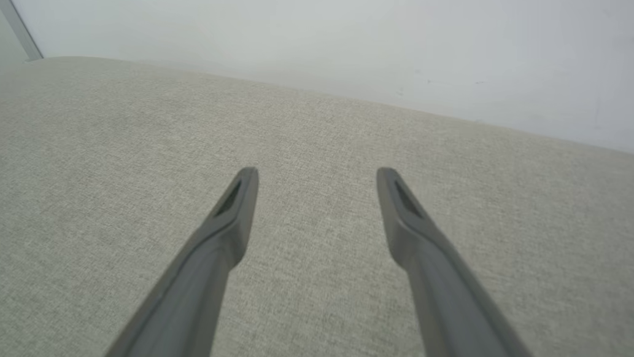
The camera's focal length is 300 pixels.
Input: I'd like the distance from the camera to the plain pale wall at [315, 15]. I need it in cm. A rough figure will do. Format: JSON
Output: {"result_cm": 45}
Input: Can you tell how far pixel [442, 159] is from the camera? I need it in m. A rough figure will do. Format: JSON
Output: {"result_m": 0.26}
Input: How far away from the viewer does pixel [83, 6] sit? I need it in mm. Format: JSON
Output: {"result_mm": 609}
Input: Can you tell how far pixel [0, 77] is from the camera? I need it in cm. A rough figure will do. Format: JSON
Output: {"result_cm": 41}
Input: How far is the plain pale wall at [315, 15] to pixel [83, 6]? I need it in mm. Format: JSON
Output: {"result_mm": 547}
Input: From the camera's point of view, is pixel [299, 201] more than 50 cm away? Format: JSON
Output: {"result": false}
